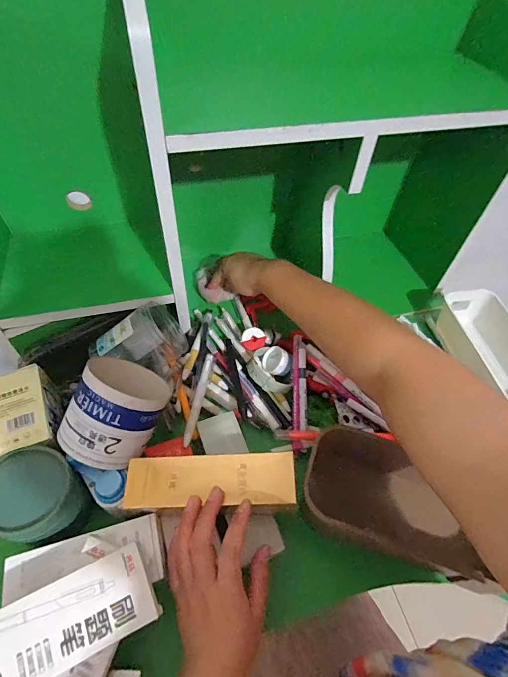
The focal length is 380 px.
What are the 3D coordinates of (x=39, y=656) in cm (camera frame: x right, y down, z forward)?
(-16.6, 24.6, 29.2)

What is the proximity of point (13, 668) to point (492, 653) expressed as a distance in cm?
33.9

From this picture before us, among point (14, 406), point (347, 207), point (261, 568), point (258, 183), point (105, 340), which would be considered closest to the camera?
point (261, 568)

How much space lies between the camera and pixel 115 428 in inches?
15.16

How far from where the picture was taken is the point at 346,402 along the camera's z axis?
50.1cm

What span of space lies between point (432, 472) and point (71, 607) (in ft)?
1.026

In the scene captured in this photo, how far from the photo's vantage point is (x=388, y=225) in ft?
2.394

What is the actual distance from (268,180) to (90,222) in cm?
29.2

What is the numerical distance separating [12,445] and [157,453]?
0.150 metres

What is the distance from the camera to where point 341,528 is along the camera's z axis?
377mm

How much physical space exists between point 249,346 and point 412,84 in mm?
469

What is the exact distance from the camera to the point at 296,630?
0.513 metres

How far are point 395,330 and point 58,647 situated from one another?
0.388 meters

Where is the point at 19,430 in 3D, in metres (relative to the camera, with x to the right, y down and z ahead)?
(-0.254, 0.100, 0.408)

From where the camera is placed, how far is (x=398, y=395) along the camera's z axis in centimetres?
34.1

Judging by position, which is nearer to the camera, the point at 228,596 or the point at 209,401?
the point at 228,596

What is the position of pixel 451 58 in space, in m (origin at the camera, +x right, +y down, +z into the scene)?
(0.274, -0.387, 0.522)

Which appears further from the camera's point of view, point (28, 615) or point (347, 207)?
point (347, 207)

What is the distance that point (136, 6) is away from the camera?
282 millimetres

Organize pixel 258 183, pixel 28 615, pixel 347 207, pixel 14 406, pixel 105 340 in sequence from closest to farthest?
pixel 28 615, pixel 14 406, pixel 105 340, pixel 258 183, pixel 347 207

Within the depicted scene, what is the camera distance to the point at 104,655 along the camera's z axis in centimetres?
31.1

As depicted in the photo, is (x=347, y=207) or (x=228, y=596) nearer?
(x=228, y=596)

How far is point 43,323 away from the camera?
50.2 cm
